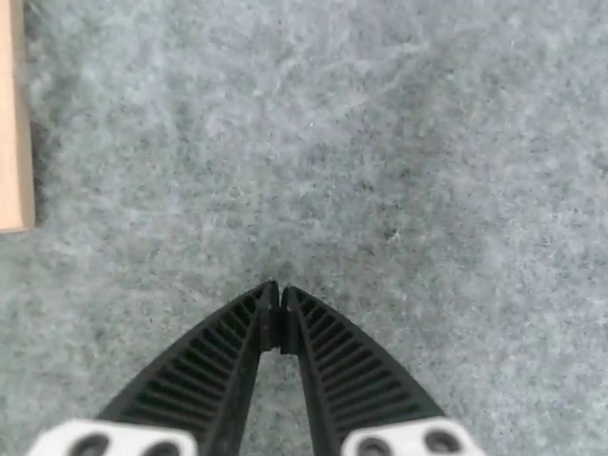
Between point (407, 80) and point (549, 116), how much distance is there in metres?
0.059

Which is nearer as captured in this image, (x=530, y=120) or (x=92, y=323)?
(x=92, y=323)

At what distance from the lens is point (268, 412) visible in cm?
13.8

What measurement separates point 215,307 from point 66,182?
59 mm

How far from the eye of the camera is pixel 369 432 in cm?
7.3

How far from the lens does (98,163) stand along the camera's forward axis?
13.4 cm

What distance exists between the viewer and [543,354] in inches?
6.22

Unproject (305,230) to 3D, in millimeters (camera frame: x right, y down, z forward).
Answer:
(2, 2, 144)

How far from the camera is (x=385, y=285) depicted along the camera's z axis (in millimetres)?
149

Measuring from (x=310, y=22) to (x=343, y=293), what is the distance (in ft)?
0.306

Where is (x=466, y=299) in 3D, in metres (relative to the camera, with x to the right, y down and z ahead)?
(0.059, 0.027, 0.154)

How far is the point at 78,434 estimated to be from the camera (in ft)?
0.231

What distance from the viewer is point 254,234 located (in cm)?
14.1

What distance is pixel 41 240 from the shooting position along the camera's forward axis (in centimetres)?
13.0

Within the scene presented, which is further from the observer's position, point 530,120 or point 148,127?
point 530,120

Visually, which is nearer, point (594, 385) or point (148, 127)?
point (148, 127)

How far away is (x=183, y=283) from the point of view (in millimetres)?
136

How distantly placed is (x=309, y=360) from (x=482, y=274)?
8.7cm

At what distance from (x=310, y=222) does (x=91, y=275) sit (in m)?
0.070

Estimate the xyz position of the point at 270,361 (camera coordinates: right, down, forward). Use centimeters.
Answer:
(-0.9, 4.4, 13.9)

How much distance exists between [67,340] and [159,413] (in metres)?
0.067
